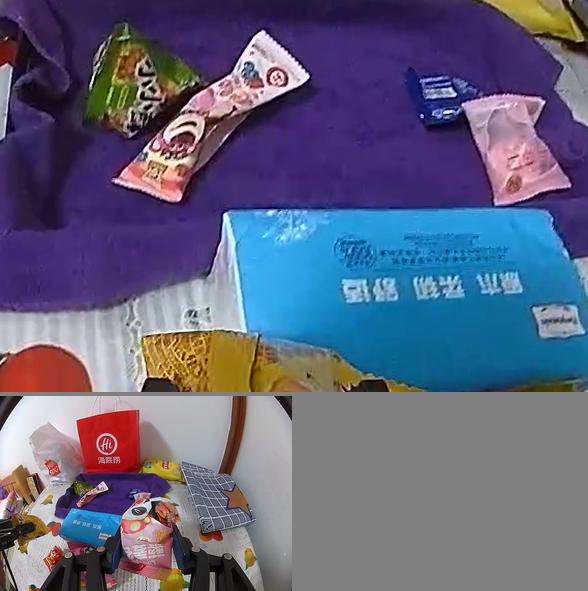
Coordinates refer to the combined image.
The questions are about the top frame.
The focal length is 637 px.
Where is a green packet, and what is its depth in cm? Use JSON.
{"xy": [135, 83], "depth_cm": 31.3}
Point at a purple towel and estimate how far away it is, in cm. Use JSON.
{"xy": [358, 160], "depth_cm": 35.6}
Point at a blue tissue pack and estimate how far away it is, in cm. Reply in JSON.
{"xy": [420, 294], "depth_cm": 23.4}
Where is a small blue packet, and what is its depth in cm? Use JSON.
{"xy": [440, 98], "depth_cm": 38.0}
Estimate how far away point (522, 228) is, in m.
0.27
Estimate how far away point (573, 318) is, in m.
0.24
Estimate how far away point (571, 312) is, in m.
0.24
